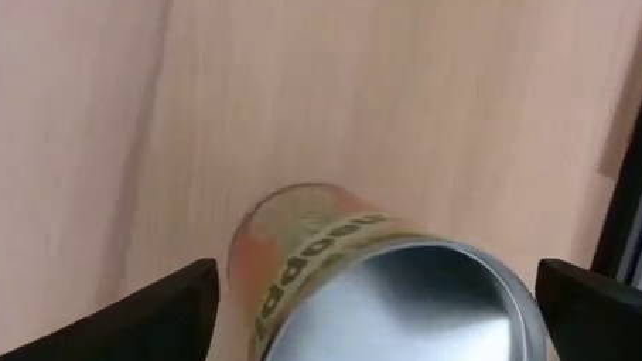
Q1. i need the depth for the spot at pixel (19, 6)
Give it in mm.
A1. Around 200 millimeters

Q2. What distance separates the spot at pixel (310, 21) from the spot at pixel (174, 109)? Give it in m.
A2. Around 0.062 meters

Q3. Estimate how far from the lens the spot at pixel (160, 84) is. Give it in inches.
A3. Around 6.8 inches

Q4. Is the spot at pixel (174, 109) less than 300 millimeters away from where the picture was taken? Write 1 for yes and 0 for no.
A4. 1

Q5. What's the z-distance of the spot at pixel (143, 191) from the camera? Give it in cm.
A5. Around 17.6 centimeters

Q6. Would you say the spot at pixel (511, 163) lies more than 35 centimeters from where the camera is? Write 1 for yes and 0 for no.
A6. 0

